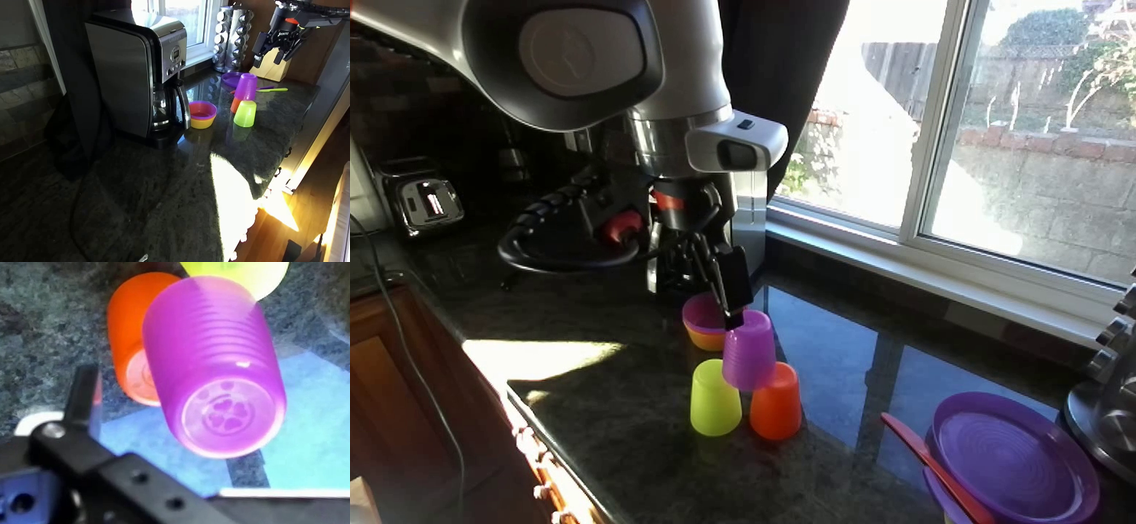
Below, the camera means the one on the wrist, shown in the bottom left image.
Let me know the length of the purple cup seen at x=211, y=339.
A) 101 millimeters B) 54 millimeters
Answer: A
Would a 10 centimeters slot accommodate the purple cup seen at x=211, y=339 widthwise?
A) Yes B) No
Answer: A
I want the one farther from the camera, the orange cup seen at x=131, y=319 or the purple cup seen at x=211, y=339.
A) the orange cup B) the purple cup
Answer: A
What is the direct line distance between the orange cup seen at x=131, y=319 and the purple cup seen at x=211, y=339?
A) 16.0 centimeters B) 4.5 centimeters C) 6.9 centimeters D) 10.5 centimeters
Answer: D
